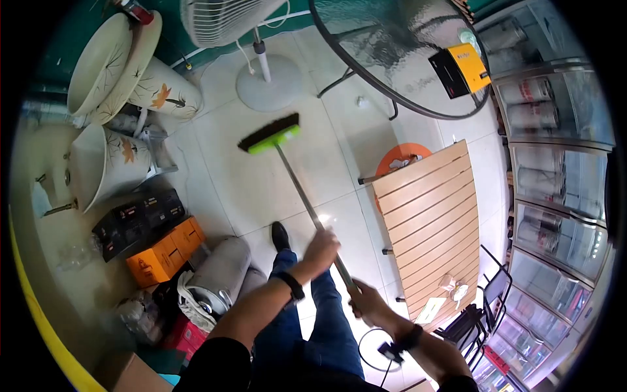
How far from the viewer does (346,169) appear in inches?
45.03

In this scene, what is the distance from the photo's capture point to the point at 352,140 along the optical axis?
1109 mm

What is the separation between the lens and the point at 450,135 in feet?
3.90

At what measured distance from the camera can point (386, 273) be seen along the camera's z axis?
1264 mm

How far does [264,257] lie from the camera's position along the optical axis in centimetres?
112.0

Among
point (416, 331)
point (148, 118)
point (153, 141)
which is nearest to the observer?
point (416, 331)

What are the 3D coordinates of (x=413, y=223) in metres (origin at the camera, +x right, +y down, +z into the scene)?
(0.427, 0.113, 0.789)

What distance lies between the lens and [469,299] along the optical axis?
955 millimetres

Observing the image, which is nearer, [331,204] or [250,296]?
[250,296]

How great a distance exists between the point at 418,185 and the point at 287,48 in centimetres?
105.7

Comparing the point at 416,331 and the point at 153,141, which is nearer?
the point at 416,331

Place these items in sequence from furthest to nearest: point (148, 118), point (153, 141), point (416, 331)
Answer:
point (153, 141) → point (148, 118) → point (416, 331)

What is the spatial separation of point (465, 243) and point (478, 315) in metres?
0.79

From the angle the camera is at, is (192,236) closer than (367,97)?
Yes

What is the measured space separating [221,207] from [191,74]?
2.829 feet

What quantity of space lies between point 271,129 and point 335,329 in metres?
1.00

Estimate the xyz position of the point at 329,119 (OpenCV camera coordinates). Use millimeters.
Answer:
(84, -448, 1086)

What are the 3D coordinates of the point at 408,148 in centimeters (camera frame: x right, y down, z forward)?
(59.3, -30.9, 115.3)

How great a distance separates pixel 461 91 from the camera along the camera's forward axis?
39.7 cm

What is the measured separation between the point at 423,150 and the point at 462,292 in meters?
0.95

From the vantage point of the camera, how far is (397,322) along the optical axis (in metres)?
0.32

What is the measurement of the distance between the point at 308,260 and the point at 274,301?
0.13 m

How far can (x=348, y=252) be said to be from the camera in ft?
4.03
